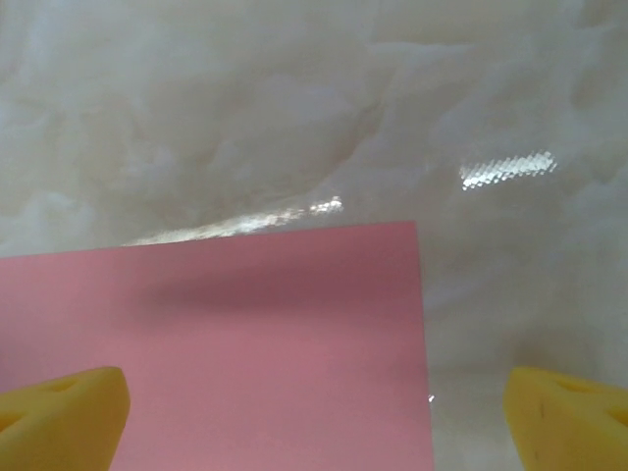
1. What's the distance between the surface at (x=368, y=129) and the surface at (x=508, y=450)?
The distance is about 9.3 cm.
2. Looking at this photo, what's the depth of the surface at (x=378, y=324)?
Approximately 10.4 cm.
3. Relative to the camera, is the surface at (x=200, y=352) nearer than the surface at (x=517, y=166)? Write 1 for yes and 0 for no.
0
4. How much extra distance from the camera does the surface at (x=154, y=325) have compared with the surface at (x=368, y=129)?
It's 2.2 cm deeper.
